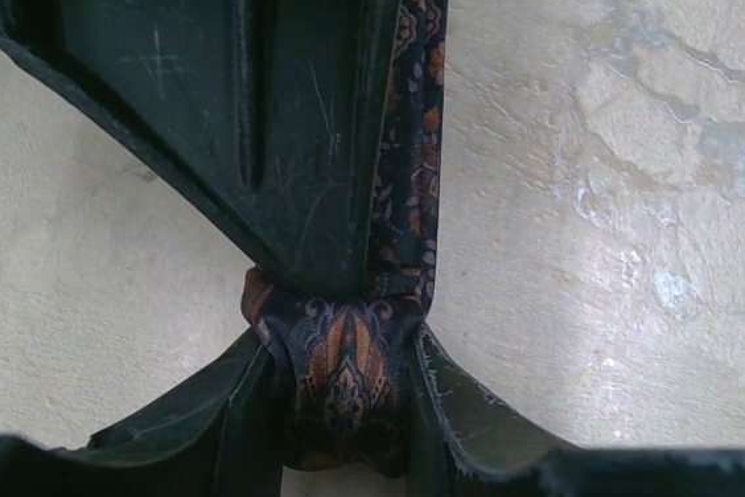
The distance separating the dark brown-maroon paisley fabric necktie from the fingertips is 3.1 centimetres.
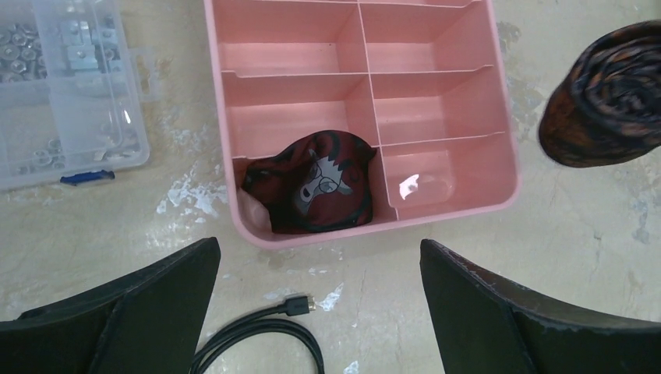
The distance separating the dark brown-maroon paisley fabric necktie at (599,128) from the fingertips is 15.0 centimetres.
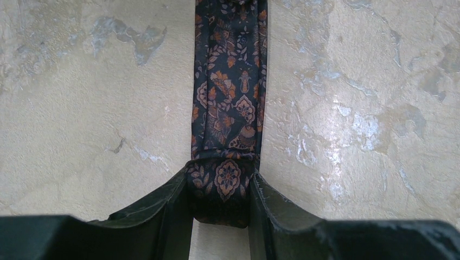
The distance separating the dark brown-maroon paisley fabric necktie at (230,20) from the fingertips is 10.3 centimetres.
